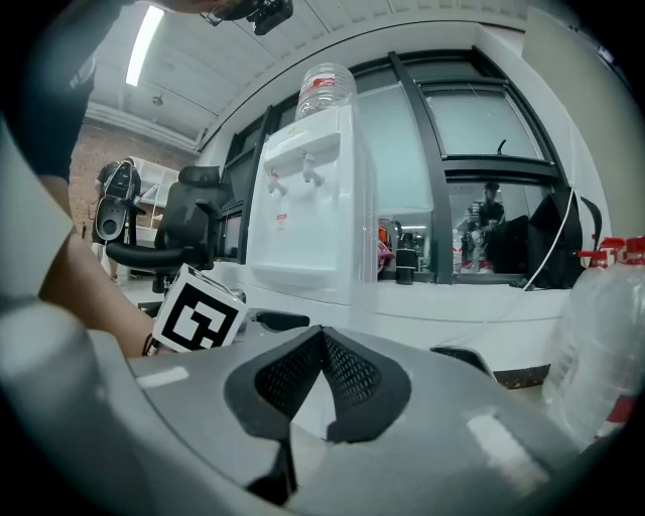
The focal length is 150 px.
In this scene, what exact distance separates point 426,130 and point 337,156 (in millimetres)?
867

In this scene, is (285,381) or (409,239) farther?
(409,239)

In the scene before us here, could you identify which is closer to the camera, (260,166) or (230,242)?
(260,166)

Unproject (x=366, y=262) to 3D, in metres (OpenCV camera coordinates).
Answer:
(0.091, 0.022, 0.317)

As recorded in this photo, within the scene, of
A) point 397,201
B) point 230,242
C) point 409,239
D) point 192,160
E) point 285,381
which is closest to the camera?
point 285,381

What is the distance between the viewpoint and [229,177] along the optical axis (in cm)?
191.1

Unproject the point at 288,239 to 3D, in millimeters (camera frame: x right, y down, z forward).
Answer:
(-81, -30, 350)

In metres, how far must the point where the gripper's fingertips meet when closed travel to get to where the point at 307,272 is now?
0.154

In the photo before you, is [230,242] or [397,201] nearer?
[397,201]

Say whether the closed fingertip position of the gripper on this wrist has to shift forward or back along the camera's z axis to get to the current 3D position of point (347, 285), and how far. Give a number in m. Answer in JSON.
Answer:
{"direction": "forward", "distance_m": 0.139}

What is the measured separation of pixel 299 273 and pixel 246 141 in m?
2.750

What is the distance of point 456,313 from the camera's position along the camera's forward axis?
0.391 m

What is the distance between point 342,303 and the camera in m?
0.248

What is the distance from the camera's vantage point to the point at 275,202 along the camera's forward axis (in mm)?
389

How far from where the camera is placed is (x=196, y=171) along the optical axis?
880mm

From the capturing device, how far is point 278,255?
36.2cm

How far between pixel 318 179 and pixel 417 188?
754 mm

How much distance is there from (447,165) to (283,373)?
40.50 inches

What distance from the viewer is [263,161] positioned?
0.390 m

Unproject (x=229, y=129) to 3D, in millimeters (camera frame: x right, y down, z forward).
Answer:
(-1535, -2004, 1850)

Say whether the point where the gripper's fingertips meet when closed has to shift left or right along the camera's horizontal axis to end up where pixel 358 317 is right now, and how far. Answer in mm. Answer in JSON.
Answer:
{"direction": "right", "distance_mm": 79}

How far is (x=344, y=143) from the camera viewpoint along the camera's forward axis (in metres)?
0.268

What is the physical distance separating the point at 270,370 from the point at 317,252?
10.00 inches

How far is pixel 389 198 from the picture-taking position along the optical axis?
852mm

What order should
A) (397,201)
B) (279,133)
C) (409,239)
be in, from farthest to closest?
(397,201), (409,239), (279,133)

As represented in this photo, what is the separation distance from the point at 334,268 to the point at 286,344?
188 millimetres

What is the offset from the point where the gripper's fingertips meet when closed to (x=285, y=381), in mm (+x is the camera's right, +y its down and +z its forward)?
(-12, 14, -43)
